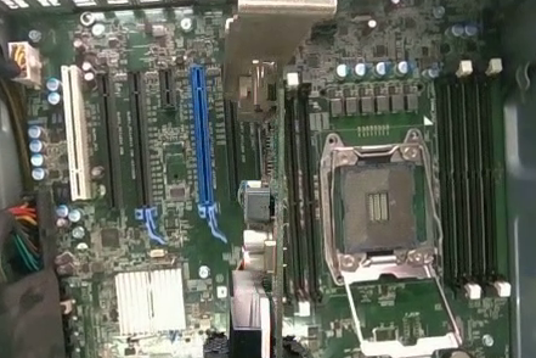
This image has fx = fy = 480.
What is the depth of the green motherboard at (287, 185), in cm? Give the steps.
Actual size ≈ 30.6 cm
Edges: (54, 197), (503, 174)
Size in the image = √((503 − 54)² + (197 − 174)²) = 450 px
Depth = focal length × actual size / size in the image = 480 × 30.6 / 450 = 32.6 cm
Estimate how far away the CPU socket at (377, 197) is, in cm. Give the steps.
Actual size ≈ 8.6 cm
Edges: (374, 146), (384, 274)
Size in the image = √((384 − 374)² + (274 − 146)²) = 128 px
Depth = focal length × actual size / size in the image = 480 × 8.6 / 128 = 32.2 cm
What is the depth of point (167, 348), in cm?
32.6
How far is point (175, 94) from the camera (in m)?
0.318
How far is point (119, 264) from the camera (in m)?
0.323
